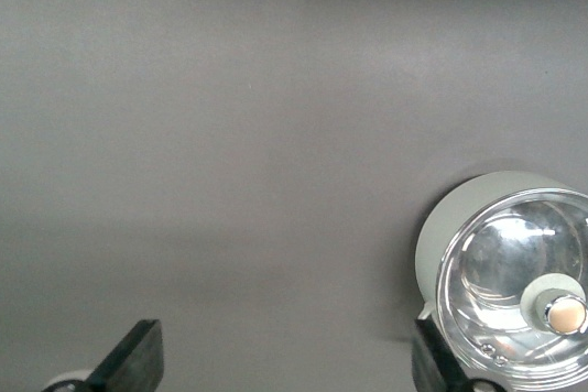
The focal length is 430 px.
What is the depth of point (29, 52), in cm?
59.4
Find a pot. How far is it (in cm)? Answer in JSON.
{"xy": [572, 312], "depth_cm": 43.1}
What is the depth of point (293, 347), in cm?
65.1
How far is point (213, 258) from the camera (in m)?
0.63
